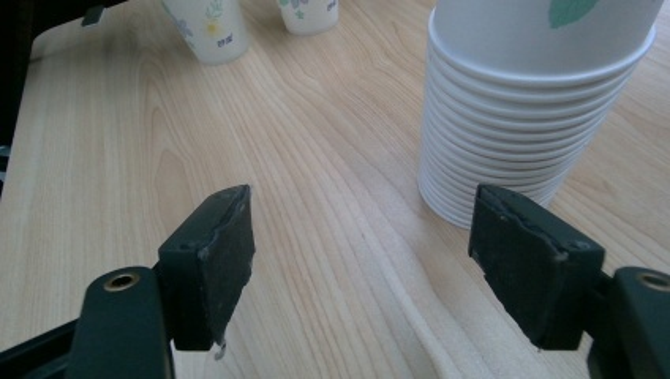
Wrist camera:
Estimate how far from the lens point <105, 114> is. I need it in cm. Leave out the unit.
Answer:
30.2
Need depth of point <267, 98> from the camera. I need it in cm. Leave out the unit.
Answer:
27.8
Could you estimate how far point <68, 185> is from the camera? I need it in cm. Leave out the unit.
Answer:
25.5
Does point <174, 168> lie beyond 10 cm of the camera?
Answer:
yes
